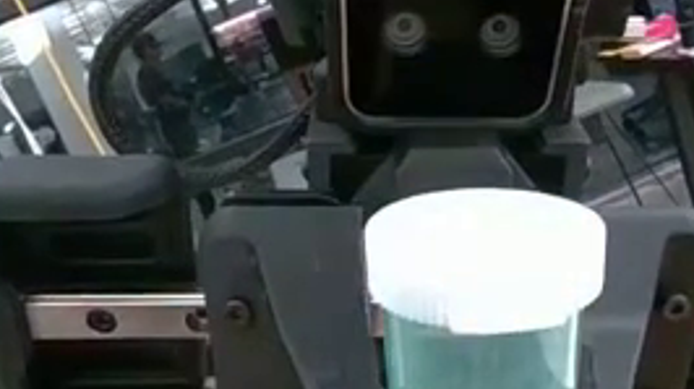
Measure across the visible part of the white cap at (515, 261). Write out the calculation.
Actual span ≈ 2.6 cm
Opposite edges: (369, 261), (603, 261)
Span in the image = 603 - 369 = 234 px
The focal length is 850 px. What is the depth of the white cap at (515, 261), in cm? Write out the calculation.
Depth = focal length · actual span / span in the image = 850 · 2.6 / 234 = 9.4 cm
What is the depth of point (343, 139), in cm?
17.3
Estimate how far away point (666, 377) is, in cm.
14.9
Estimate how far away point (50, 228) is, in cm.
15.6
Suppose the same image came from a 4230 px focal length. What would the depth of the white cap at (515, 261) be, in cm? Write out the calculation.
Depth = focal length · actual span / span in the image = 4230 · 2.6 / 234 = 47.0 cm
